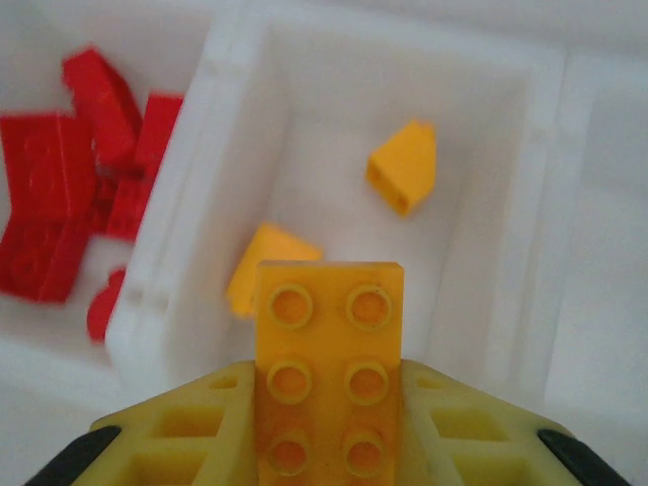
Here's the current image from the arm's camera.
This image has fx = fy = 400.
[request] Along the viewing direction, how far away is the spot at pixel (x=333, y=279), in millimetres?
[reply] 82 mm
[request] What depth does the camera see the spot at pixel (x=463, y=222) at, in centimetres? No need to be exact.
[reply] 19 cm
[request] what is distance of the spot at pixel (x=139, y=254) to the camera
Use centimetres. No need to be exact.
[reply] 14 cm
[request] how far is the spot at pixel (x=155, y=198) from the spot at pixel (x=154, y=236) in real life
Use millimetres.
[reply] 14 mm
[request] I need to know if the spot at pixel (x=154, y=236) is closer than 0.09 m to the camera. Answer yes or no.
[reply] No
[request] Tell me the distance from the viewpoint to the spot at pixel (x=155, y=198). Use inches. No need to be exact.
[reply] 6 in
